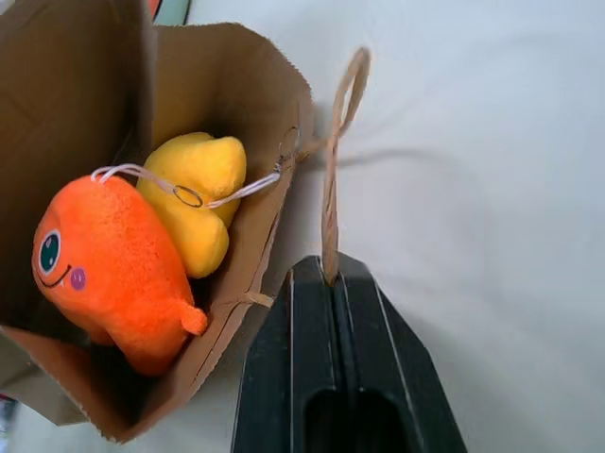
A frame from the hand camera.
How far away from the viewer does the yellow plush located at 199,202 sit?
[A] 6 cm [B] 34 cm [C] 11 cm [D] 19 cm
[D]
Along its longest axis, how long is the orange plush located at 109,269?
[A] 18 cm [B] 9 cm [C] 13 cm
[B]
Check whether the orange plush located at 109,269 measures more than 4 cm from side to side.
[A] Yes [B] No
[A]
